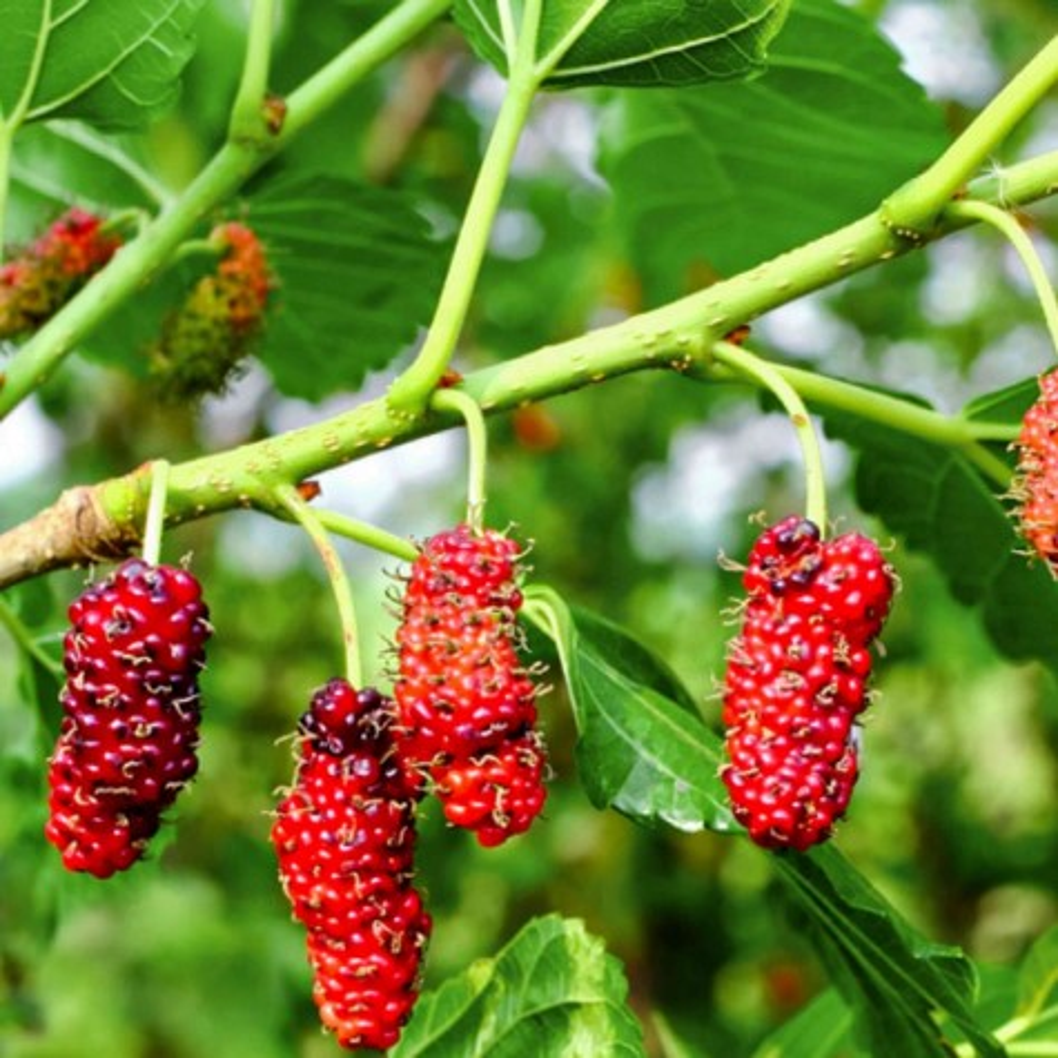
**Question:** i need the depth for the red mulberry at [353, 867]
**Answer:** 9.9 inches

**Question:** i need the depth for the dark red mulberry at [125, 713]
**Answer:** 9.9 inches

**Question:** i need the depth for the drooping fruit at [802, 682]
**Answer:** 9.6 inches

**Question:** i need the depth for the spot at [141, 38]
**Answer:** 12.0 inches

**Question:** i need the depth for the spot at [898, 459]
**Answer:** 13.9 inches

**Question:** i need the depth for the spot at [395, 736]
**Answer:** 10.0 inches

